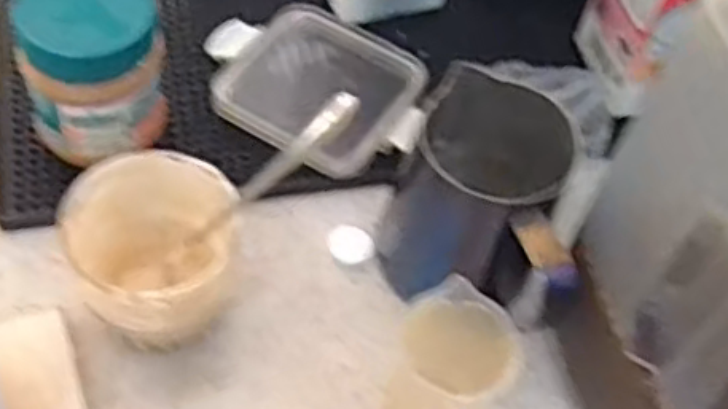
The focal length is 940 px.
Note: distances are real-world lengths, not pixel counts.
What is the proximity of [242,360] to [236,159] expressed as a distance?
0.13m

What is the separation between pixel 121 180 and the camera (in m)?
0.46

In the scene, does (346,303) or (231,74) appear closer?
(346,303)

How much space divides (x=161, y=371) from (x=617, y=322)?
0.728 ft

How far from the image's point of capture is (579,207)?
0.45 metres

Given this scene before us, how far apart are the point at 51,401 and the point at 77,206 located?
0.10m

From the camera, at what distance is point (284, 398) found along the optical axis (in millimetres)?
478

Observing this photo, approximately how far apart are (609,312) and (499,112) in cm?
12.2

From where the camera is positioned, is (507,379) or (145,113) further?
(145,113)

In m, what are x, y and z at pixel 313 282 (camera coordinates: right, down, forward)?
(-0.028, 0.043, 0.517)

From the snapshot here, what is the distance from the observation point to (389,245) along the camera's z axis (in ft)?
1.71

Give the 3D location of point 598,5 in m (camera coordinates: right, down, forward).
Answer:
(0.144, -0.123, 0.593)

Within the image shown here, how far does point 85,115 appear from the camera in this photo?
1.606 ft

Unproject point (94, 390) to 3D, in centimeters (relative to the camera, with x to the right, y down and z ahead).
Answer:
(-13.6, 9.4, 46.9)

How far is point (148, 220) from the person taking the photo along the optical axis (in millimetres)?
476

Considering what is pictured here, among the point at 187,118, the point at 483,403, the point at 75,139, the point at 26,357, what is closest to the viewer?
the point at 483,403

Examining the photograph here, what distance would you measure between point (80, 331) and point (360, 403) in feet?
0.49

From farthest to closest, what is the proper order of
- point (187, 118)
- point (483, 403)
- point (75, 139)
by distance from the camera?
point (187, 118)
point (75, 139)
point (483, 403)

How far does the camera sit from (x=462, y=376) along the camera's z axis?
421 mm

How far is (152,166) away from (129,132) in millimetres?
53

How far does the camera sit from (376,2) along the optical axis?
23.82 inches

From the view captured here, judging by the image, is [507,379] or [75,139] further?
[75,139]

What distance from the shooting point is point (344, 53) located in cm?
59.9
